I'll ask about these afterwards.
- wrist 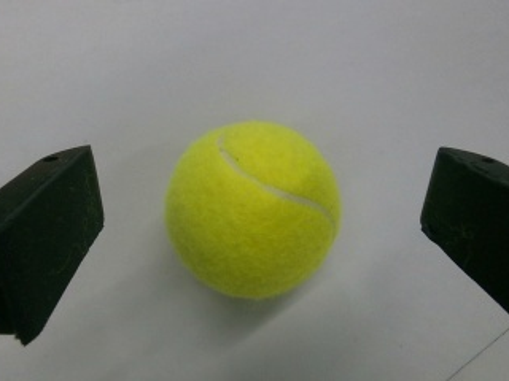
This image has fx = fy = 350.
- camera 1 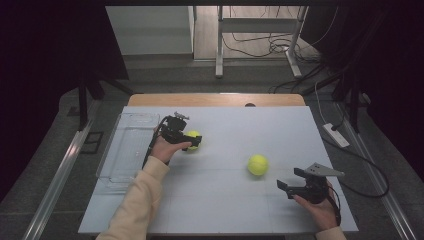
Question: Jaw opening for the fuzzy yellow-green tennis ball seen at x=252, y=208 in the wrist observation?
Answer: Around 6 cm across.

